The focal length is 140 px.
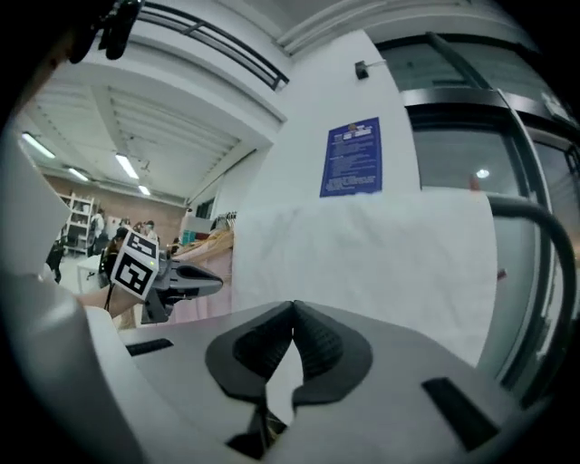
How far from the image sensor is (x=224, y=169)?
1890mm

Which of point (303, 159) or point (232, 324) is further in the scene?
point (303, 159)

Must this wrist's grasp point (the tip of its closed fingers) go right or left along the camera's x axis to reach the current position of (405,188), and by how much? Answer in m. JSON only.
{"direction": "right", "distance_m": 0.437}

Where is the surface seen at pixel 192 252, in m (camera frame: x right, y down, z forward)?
(-0.298, 0.053, 0.350)

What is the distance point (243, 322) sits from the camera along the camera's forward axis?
0.233 feet

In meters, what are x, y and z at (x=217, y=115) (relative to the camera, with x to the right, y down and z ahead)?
(-0.622, -0.967, 0.818)

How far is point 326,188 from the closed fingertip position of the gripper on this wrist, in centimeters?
65.0

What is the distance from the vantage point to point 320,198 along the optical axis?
2.243 ft

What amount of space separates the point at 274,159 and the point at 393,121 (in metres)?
0.894

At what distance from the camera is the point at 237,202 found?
4.633 feet

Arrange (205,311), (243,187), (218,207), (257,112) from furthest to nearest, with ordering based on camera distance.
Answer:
1. (218,207)
2. (243,187)
3. (257,112)
4. (205,311)

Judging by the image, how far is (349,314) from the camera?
0.084 meters

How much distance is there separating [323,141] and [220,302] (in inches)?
37.71

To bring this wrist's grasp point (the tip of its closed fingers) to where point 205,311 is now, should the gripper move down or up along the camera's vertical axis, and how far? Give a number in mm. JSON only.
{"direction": "down", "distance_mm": 195}

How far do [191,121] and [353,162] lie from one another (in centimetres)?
185.9

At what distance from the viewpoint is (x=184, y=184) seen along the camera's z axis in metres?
3.269

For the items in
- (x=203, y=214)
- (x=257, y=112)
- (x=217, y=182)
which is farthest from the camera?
(x=203, y=214)

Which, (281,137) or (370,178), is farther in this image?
(281,137)

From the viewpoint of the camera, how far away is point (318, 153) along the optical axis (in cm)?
74.0

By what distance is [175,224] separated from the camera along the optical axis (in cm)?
464.5

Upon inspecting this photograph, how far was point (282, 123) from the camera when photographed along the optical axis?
3.684 feet

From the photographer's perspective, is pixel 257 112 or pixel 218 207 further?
pixel 218 207

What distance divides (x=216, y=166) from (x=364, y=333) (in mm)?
2891

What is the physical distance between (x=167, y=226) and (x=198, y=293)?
652.2cm

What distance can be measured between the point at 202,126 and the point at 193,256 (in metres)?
1.802

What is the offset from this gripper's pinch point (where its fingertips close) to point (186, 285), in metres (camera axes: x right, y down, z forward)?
(-0.174, 0.034, 0.081)

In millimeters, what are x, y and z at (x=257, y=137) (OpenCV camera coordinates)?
(-328, -890, 1080)
